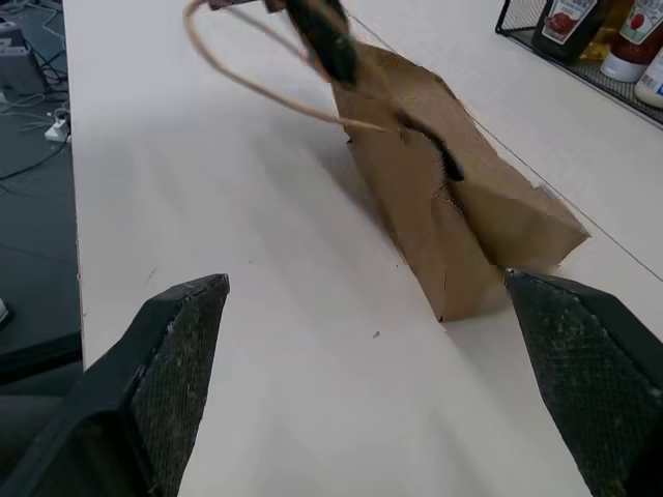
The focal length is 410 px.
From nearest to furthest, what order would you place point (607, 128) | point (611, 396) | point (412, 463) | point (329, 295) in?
point (611, 396) < point (412, 463) < point (329, 295) < point (607, 128)

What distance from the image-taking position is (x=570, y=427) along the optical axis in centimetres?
7.7

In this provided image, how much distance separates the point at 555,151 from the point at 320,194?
0.259 metres

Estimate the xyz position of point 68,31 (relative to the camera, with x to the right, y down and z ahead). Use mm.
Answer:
(-327, -276, 511)

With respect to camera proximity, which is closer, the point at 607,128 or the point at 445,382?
the point at 445,382

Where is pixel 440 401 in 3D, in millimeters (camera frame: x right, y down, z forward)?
(64, 86, 227)

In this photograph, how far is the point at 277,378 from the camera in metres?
0.227

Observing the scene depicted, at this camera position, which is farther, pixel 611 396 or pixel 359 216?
pixel 359 216

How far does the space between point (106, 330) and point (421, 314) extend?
19.3cm

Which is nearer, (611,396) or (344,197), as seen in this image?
(611,396)

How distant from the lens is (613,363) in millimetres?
66

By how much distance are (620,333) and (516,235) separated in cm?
16.5

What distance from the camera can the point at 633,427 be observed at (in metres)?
0.062

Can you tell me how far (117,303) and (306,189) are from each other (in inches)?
6.44

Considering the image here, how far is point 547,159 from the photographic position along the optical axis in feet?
1.320

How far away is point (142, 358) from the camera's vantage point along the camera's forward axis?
0.062 metres

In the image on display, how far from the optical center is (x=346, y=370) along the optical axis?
23.4cm

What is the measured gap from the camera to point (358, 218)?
0.320 meters

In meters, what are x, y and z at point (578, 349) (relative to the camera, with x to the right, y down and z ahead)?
(0.046, 0.019, 0.074)

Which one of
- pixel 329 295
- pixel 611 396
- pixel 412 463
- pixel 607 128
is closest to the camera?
pixel 611 396

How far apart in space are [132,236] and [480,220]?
23.2 cm

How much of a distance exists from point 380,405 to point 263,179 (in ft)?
0.667

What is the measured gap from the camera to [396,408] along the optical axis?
8.73 inches
